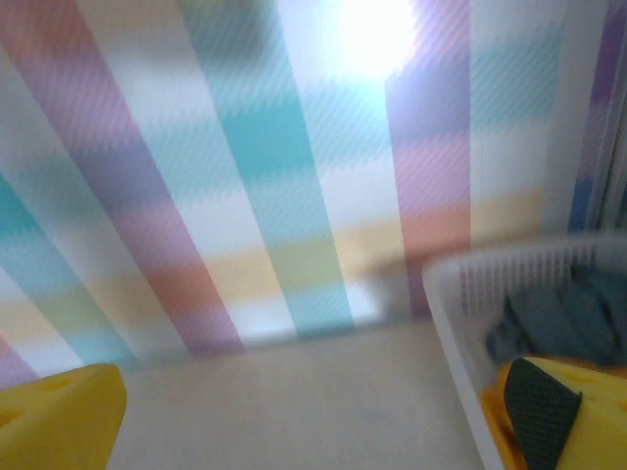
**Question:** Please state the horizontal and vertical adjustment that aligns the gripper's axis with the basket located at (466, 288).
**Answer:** To line the gripper up with the basket located at (466, 288) in its own frame, it should move 0.195m to the right and 0.199m down.

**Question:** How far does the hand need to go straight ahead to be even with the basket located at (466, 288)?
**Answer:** Close to 0.337m.

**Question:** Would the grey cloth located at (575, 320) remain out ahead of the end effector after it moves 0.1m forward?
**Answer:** Yes

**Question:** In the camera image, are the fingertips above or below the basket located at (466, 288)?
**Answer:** The fingertips appear below the basket located at (466, 288) in the camera image.

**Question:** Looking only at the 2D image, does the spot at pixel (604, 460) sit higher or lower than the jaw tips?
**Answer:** The spot at pixel (604, 460) is lower in the 2D image.

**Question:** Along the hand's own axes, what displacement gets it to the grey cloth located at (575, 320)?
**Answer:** The gripper should go 0.283m to the right, 0.189m down and 0.261m forward.

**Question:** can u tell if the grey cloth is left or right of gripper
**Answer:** The grey cloth? right.

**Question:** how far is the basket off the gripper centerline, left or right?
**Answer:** That's 0.195m to the right.

